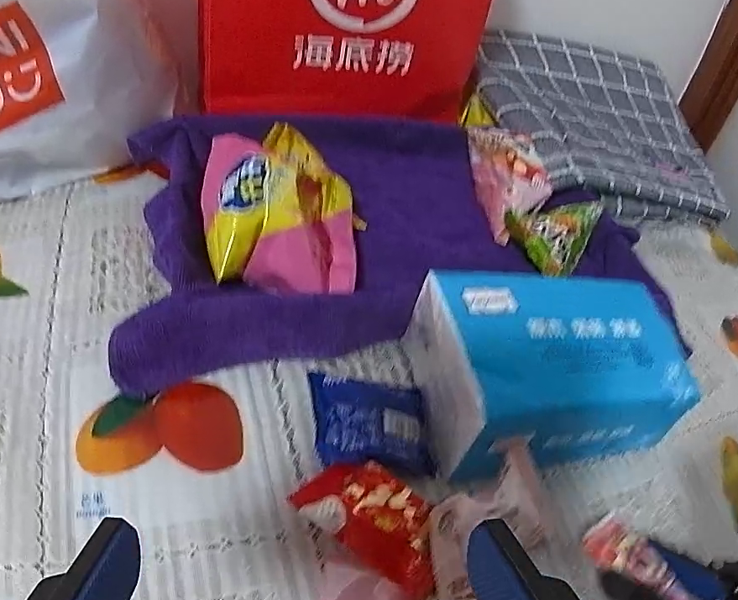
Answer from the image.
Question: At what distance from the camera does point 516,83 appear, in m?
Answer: Around 0.476 m.

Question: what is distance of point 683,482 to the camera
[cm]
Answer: 27.0 cm or so.

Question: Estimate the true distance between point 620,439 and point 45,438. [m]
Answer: About 0.301 m, straight-line.

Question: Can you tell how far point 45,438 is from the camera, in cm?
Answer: That's 20.7 cm.

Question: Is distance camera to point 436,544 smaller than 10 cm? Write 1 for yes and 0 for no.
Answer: 0

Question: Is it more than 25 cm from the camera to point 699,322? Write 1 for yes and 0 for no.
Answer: 1

